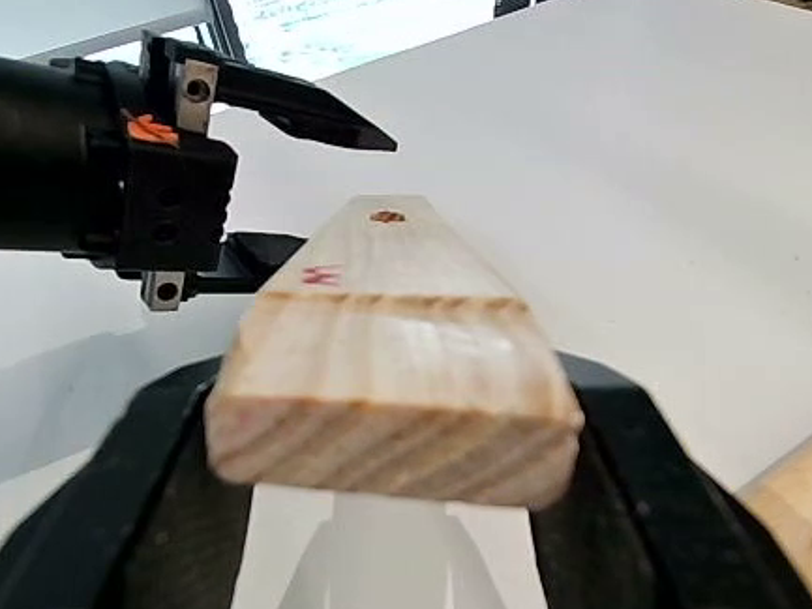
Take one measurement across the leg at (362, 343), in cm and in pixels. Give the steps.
Real size ~ 4.1 cm
Endpoints: (237, 331), (558, 362)
Size in the image = sqrt((558 - 237)**2 + (362 - 331)**2) = 322 px
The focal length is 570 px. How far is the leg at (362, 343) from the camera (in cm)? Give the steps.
Depth = focal length * real size / size in the image = 570 * 4.1 / 322 = 7.3 cm
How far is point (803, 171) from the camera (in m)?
0.295
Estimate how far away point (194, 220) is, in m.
0.159
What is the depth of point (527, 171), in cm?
33.5
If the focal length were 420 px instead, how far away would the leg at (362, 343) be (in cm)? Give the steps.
Depth = focal length * real size / size in the image = 420 * 4.1 / 322 = 5.3 cm
